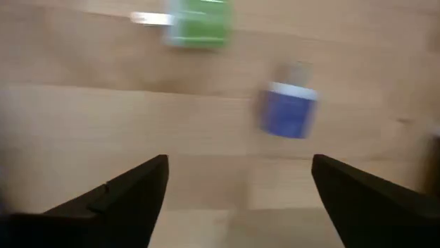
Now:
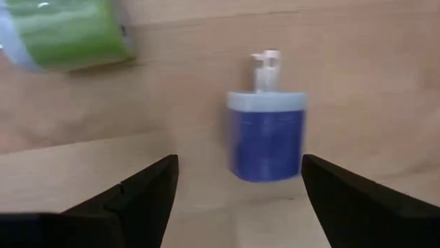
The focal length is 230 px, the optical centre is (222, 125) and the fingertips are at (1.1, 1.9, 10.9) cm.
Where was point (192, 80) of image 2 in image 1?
[245, 69]
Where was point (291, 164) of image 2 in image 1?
[298, 130]
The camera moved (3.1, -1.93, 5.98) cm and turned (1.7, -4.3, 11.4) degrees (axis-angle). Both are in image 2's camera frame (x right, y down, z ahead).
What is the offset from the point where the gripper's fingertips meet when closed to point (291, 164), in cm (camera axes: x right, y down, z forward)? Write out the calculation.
Same point in image 1: (298, 130)
Lens distortion: small
Without the rotation = (298, 130) rotated by (-1.7, 4.3, -11.4) degrees = (318, 120)
Parallax in y = 120 - 164 = -44 px
Pixels from centre = 120 - 125 = -5 px
Depth = (focal length × move down - pixels from centre × move ahead) / parallax = (230 × (-1.93) - (-5) × 5.98) / (-44) = (-443.9 - (-29.9)) / (-44) = -414 / (-44) = 9.4 cm
Right of the camera = (x - centre x) × depth / focal length = (291 - 222) × 9.4 / 230 = 2.8 cm
Down from the camera = (y - centre y) × depth / focal length = (164 - 125) × 9.4 / 230 = 1.6 cm
From the fingertips = (right, down, depth) - fingertips = (2.8, 1.6, 9.4) - (1.1, 1.9, 10.9) = (1.7, -0.3, -1.5) cm
Would closing now pinch that exact spot? yes
